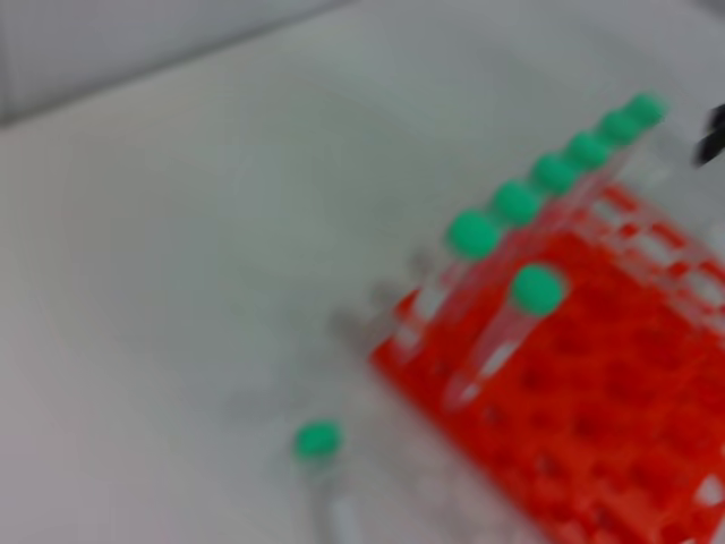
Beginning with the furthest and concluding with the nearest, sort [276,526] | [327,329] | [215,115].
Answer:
1. [215,115]
2. [327,329]
3. [276,526]

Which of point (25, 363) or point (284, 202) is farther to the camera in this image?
point (284, 202)

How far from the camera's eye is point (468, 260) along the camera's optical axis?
0.29 metres

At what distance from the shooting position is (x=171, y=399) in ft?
1.09

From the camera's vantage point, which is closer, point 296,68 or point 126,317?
point 126,317

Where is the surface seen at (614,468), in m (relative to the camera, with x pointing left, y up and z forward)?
(-0.119, -0.089, 0.320)

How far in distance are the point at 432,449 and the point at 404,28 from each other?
1.257 feet

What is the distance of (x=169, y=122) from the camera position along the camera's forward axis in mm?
444

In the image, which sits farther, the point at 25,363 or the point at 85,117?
the point at 85,117

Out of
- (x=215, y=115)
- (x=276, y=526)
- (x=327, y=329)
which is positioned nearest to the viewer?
(x=276, y=526)

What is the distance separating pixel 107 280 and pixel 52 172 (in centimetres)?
8.1

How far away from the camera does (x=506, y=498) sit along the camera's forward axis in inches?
13.78

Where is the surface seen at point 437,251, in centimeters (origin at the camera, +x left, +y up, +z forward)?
(-5.3, 1.5, 44.3)

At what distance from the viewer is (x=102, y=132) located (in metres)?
0.42

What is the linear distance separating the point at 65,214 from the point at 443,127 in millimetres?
279

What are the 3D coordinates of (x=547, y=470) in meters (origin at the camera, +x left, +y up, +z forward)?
(-0.089, -0.090, 0.320)

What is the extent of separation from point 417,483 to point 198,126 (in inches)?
10.33

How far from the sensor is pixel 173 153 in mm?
429

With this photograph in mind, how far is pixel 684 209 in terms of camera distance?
0.55m

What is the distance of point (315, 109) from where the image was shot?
49.4 cm

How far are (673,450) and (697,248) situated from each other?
0.16 meters

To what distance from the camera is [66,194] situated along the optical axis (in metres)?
0.39

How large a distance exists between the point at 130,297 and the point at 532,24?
1.599ft
